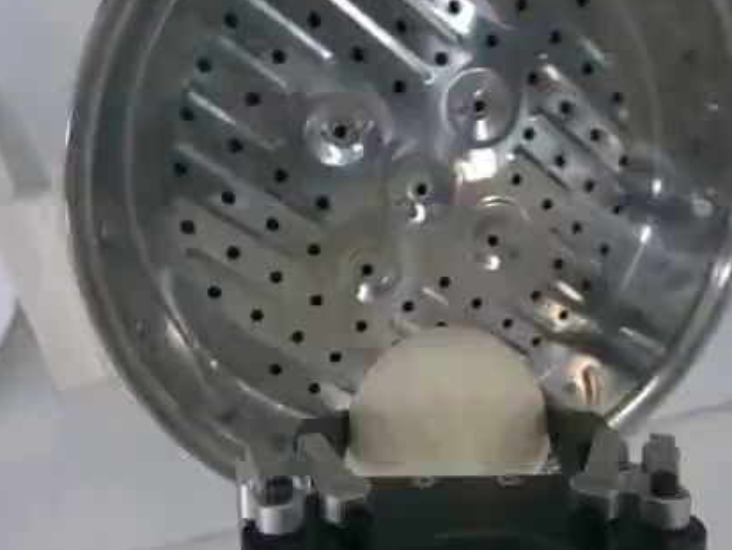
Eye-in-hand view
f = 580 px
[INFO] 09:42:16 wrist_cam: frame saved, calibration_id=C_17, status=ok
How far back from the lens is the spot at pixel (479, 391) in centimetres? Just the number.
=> 19.4
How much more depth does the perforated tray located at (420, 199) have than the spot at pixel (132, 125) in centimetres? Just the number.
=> 4.6
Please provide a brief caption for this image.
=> A gripper holds a pale, rounded object over a shiny metal pan perforated with small holes.
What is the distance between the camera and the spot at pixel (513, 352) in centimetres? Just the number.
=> 20.8
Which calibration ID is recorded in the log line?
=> C_17
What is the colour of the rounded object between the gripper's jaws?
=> Pale cream.
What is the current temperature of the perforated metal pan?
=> It cannot be determined from the photo.
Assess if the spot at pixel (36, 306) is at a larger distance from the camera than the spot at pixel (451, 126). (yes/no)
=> no
